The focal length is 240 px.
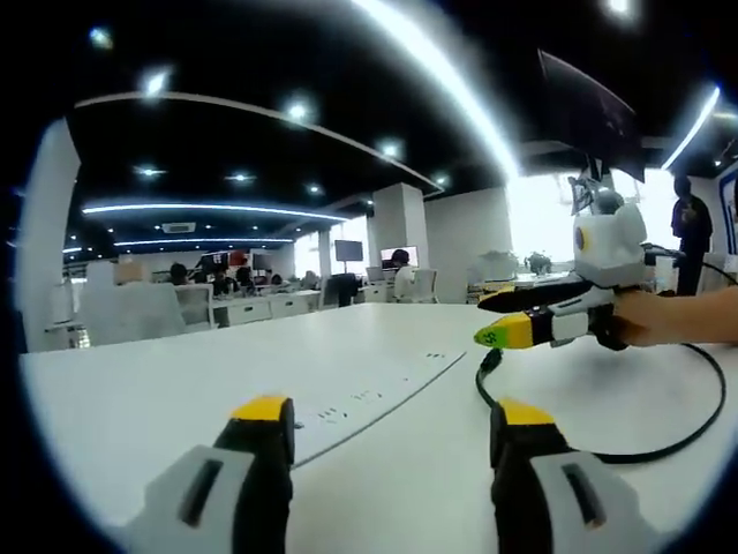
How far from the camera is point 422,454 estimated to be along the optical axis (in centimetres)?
13.2

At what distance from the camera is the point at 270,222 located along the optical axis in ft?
17.744

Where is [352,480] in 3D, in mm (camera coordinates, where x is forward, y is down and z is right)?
(109, 116, -20)

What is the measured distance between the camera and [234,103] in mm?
1509

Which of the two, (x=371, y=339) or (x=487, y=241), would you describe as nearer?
(x=371, y=339)

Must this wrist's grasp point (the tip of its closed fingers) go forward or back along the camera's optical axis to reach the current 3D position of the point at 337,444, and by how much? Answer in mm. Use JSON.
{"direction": "forward", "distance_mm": 21}

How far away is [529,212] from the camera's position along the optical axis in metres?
4.046

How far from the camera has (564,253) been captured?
141.43 inches

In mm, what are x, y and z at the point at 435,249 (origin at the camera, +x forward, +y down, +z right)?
(5693, -829, 1166)

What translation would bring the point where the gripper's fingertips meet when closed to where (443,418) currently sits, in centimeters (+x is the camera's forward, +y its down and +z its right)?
(4.9, 5.8, 4.9)

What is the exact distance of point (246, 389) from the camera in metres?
0.225

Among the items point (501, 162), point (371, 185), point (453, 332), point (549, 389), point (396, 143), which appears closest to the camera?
point (549, 389)

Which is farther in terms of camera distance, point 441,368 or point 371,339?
point 371,339

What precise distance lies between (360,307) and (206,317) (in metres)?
1.446

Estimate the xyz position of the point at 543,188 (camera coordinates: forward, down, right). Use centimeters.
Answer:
(372.5, -184.9, 303.2)

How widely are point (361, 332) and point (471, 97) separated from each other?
2.583 m

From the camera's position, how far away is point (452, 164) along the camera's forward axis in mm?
3874

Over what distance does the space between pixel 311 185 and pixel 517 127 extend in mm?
3758

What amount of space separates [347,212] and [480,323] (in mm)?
5950

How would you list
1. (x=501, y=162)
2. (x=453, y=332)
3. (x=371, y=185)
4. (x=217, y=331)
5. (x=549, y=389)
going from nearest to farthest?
1. (x=549, y=389)
2. (x=453, y=332)
3. (x=217, y=331)
4. (x=501, y=162)
5. (x=371, y=185)

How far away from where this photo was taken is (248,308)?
1.863 meters

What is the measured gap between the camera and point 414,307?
0.831m

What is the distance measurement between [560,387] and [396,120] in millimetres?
3351

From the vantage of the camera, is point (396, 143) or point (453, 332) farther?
point (396, 143)

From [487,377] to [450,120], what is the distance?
134.24 inches

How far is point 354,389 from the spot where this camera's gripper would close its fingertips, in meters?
0.128

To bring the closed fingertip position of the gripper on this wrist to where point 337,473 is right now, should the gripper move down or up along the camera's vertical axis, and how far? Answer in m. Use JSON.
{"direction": "down", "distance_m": 0.066}
